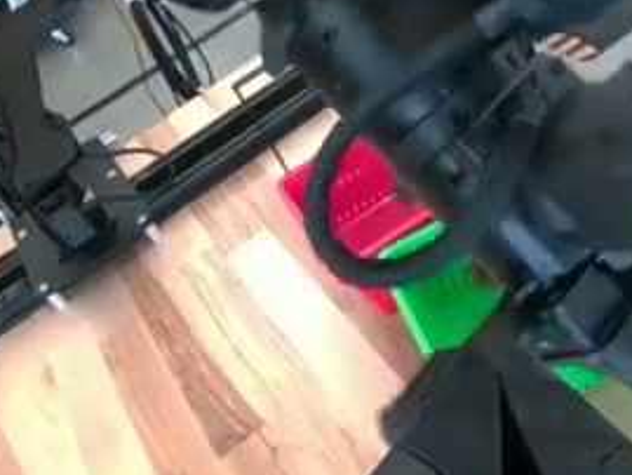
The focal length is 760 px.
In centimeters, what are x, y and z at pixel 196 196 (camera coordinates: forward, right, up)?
(77.5, -11.5, 4.1)

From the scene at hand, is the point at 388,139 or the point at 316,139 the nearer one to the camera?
the point at 388,139

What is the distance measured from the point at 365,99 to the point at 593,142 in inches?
2.74

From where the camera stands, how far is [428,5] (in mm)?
196

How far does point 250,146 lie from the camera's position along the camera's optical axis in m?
0.778

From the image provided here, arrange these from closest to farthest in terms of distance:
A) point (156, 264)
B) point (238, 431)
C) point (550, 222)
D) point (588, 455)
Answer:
point (588, 455) < point (550, 222) < point (238, 431) < point (156, 264)

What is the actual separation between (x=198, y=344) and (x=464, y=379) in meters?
0.554

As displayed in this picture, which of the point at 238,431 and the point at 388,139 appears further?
the point at 238,431

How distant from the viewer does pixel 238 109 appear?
2.716 feet

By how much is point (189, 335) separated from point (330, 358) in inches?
5.48

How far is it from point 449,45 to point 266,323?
0.434m

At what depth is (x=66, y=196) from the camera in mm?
727

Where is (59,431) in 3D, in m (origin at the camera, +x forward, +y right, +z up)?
(0.626, -0.200, -0.153)

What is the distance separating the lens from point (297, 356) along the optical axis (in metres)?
0.575

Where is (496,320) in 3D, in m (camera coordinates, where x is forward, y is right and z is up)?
(0.248, 0.060, -0.028)

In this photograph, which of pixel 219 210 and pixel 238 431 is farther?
pixel 219 210

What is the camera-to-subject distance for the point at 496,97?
0.748ft

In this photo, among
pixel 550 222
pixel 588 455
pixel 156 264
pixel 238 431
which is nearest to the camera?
pixel 588 455

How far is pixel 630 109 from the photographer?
0.206 metres

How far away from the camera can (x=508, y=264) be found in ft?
0.793

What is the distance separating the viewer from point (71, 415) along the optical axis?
63.4 cm

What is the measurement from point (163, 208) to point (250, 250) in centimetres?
12.7
